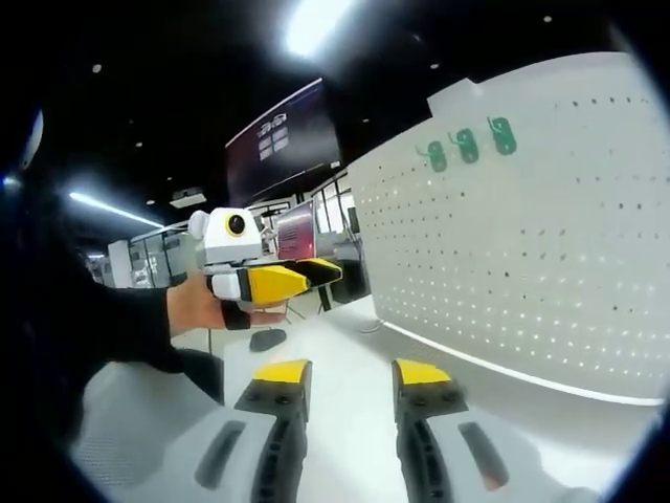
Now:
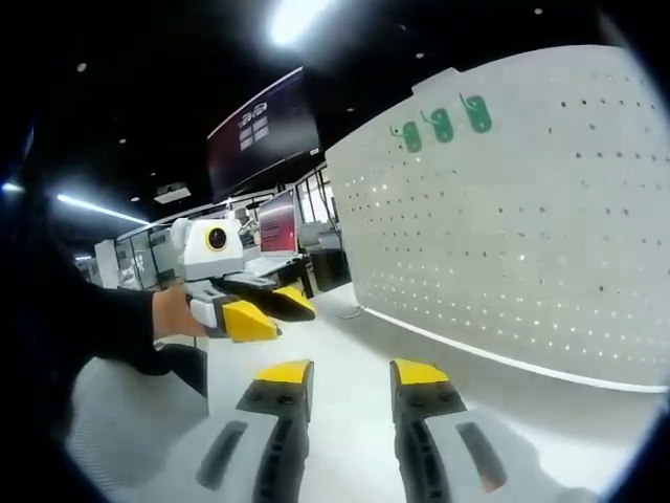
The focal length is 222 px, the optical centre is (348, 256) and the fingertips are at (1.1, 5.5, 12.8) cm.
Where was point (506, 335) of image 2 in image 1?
[522, 352]
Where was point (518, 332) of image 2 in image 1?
[533, 349]
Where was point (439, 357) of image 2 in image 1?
[455, 371]
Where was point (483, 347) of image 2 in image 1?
[499, 363]
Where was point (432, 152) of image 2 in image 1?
[456, 171]
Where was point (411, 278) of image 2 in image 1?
[432, 294]
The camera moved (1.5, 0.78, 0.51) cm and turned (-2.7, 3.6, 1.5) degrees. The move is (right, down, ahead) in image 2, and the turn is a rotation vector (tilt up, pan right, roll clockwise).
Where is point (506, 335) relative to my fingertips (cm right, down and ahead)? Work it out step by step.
Same point in image 1: (522, 352)
Lens distortion: too large to triangulate
Depth by eye ≈ 21.9 cm
Right of the camera ≈ 20.3 cm
Down from the camera ≈ 10.2 cm
Offset = (right, down, depth) − fingertips = (20.3, 10.2, 21.9) − (1.1, 5.5, 12.8) = (19.2, 4.7, 9.1) cm
Between the fingers? no
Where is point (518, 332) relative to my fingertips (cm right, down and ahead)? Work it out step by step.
Same point in image 1: (533, 349)
Lens distortion: too large to triangulate
Depth by eye ≈ 20.2 cm
Right of the camera ≈ 21.1 cm
Down from the camera ≈ 9.4 cm
Offset = (right, down, depth) − fingertips = (21.1, 9.4, 20.2) − (1.1, 5.5, 12.8) = (20.0, 3.9, 7.4) cm
Between the fingers? no
